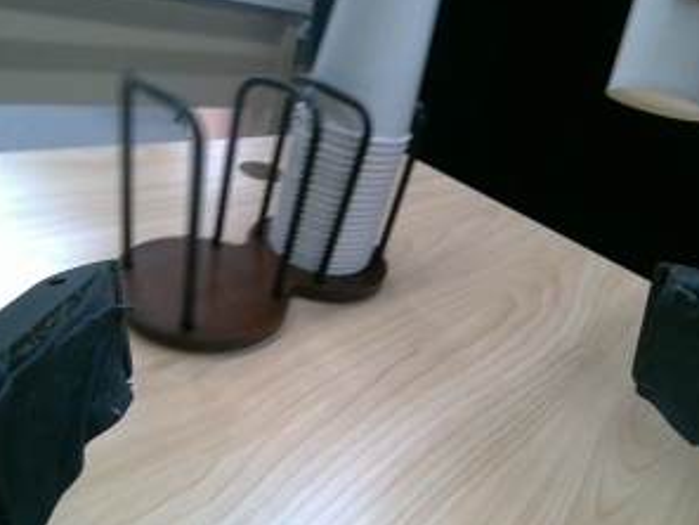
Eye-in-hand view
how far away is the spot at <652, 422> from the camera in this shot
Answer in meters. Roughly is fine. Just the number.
0.33
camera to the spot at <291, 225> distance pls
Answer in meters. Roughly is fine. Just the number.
0.30
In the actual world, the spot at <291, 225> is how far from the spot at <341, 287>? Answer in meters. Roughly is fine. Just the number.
0.07
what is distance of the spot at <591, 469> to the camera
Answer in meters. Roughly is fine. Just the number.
0.28
